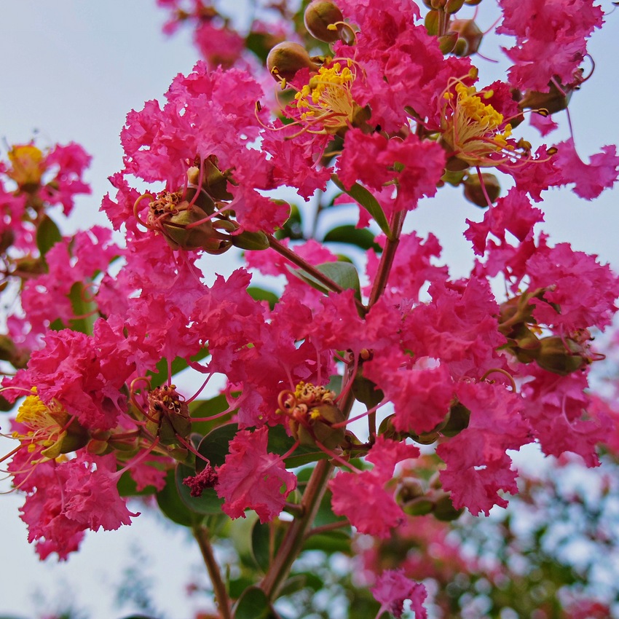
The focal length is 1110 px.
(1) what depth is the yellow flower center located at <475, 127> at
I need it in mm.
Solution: 188 mm
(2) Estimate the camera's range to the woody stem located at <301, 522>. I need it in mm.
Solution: 214 mm
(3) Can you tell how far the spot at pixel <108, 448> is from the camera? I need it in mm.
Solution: 194 mm
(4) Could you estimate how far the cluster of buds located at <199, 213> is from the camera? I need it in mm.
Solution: 186 mm
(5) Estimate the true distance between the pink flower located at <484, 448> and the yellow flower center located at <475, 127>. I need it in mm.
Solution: 54 mm
